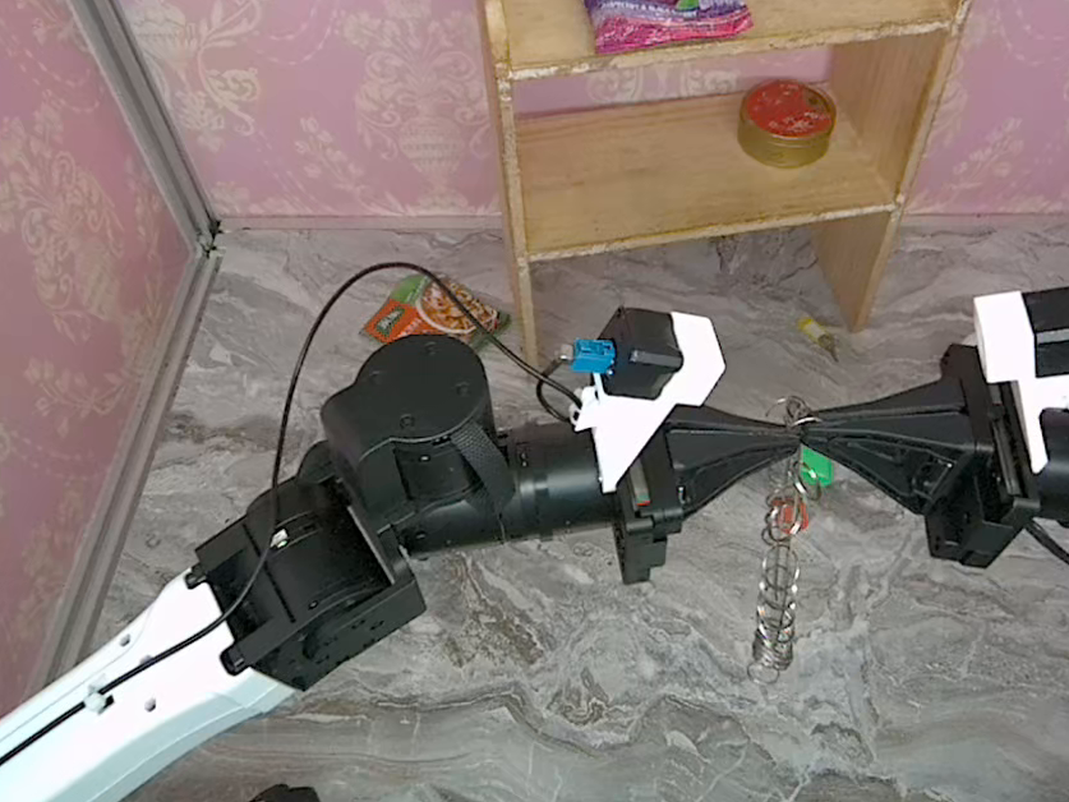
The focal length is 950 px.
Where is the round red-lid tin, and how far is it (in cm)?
(787, 125), 98.0 cm
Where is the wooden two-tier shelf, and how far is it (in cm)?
(789, 70), 109.1 cm
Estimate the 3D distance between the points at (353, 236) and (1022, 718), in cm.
91.7
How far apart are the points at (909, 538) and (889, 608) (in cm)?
8.0
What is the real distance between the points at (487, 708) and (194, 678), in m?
0.48
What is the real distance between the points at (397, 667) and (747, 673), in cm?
32.0
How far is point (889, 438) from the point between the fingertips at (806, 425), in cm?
4.2
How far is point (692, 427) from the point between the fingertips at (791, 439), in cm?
6.0
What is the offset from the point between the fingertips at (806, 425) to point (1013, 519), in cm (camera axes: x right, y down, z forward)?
8.9, 3.9, -4.4
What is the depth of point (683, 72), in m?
1.10
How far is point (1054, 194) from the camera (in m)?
1.25
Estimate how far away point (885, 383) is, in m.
1.08
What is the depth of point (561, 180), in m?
0.98
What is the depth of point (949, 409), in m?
0.47
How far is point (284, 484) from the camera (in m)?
0.47
